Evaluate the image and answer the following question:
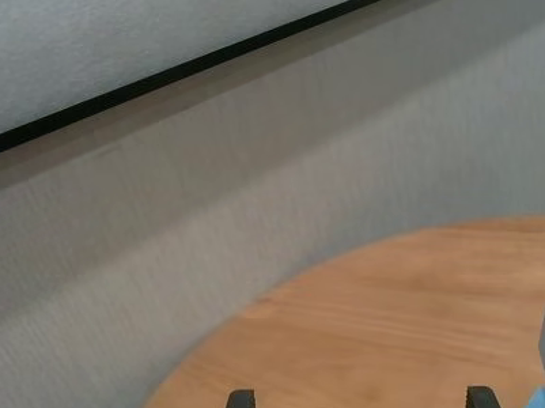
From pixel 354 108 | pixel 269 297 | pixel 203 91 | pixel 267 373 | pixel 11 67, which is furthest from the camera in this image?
pixel 354 108

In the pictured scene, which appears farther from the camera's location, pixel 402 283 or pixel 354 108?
pixel 354 108

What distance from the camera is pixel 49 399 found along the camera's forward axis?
1.493ft

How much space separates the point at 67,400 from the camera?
46.4 centimetres

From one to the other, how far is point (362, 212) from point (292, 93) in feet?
0.58

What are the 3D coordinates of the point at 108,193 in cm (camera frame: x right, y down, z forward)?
(-13.6, -0.7, 46.2)

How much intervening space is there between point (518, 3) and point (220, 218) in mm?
575

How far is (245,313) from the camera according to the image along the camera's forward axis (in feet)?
1.81

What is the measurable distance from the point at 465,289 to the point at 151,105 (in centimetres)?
32.3

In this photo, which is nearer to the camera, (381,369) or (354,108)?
(381,369)

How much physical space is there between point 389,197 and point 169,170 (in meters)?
0.31

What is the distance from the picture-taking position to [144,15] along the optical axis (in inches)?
17.41

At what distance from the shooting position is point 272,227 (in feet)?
1.88

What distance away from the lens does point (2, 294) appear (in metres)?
0.42

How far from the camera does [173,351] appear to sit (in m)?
0.52

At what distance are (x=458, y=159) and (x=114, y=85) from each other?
0.51 m

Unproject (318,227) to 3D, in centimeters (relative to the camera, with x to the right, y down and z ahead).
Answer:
(5.4, 2.8, 61.2)

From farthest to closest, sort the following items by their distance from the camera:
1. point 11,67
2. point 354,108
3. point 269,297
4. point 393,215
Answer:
point 393,215 → point 354,108 → point 269,297 → point 11,67

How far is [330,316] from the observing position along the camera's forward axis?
503mm

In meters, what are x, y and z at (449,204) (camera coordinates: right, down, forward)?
(0.259, 0.001, 0.764)

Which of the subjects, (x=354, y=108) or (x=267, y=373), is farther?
(x=354, y=108)

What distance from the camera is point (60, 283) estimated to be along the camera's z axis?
448 mm

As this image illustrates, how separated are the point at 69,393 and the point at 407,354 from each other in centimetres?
29.2
